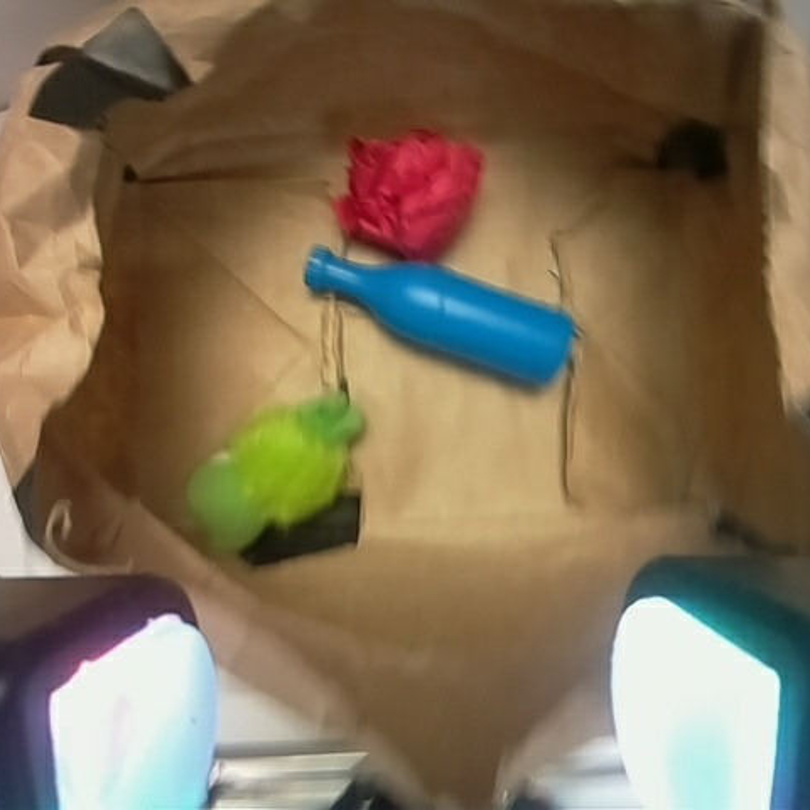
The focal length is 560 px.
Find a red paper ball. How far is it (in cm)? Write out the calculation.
Pixel: (412, 191)
Edges: (348, 173), (470, 213)
Size in pixels = √((470 - 348)² + (213 - 173)²) = 128 px
Actual size ≈ 5.0 cm
Distance = focal length × actual size / size in pixels = 560 × 5.0 / 128 = 21.9 cm
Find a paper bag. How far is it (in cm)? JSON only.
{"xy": [36, 302], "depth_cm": 13.9}
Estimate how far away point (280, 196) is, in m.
0.24
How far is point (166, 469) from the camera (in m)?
0.24
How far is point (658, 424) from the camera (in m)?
0.25
